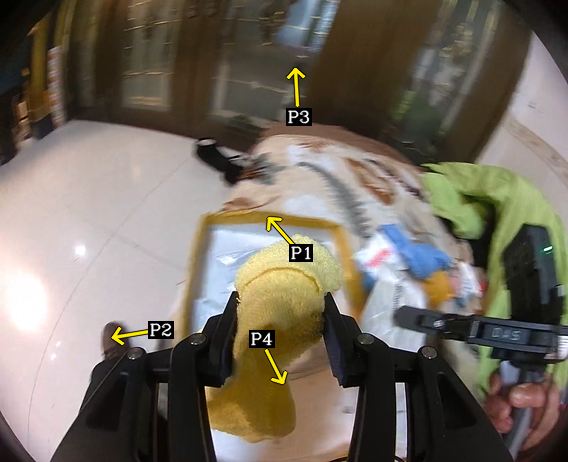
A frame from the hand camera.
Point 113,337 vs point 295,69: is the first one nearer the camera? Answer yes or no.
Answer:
Yes
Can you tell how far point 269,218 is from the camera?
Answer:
10.8 in
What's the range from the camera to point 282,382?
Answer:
3.5 in
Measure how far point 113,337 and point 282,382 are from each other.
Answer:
23.6 in
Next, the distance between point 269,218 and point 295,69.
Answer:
37.1 in
